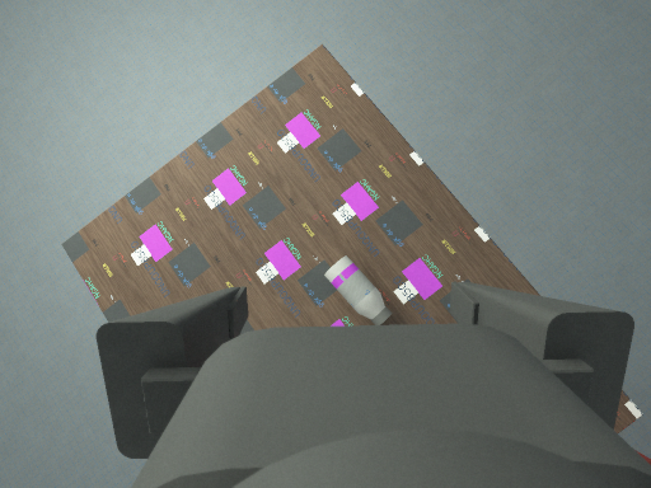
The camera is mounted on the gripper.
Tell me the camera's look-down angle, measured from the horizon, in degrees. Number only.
80
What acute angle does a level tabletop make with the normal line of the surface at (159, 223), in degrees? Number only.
90
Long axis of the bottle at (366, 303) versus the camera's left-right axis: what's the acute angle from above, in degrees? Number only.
48
